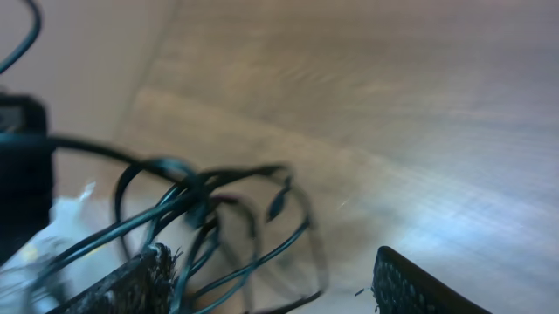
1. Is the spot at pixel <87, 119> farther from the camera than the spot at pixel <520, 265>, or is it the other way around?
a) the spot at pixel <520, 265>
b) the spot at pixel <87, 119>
b) the spot at pixel <87, 119>
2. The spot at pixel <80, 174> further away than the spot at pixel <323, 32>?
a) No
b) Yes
b) Yes
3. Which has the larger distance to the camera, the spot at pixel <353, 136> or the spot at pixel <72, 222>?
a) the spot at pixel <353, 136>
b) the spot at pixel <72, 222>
b) the spot at pixel <72, 222>
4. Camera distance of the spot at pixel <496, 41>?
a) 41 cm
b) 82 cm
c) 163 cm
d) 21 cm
a) 41 cm
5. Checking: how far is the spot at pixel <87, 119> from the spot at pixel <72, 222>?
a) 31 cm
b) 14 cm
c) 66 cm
a) 31 cm
